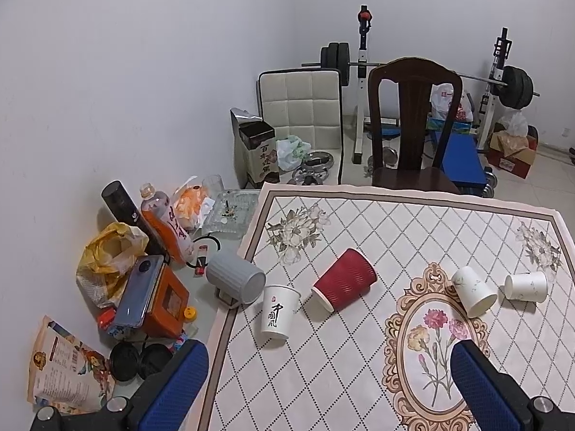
With an aperture of 0.2 m, is the gripper wide enough for the red cup? True or false? true
If the robot picked up the red cup, would it need to carry it left or right to reach the grey mug? left
